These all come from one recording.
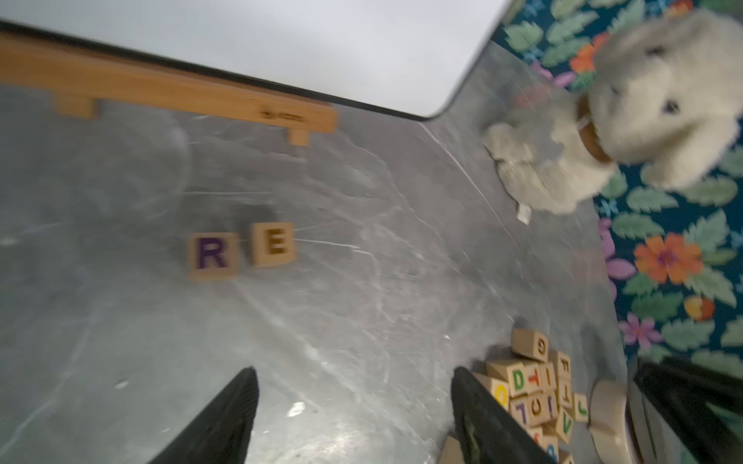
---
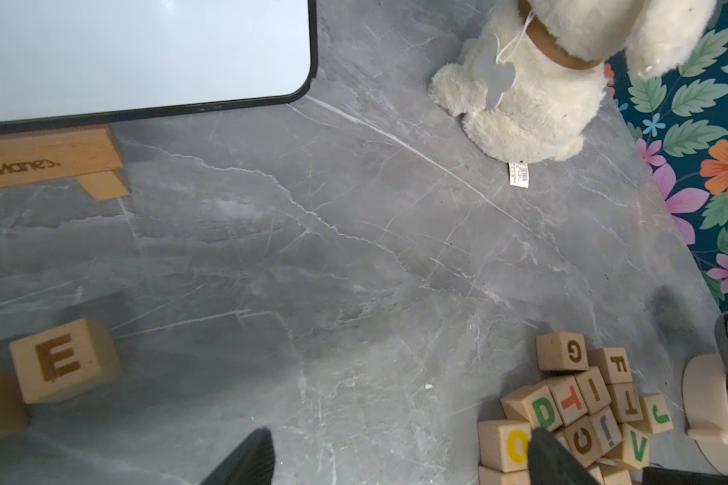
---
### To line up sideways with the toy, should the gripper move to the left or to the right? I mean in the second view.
right

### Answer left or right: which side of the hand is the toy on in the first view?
right

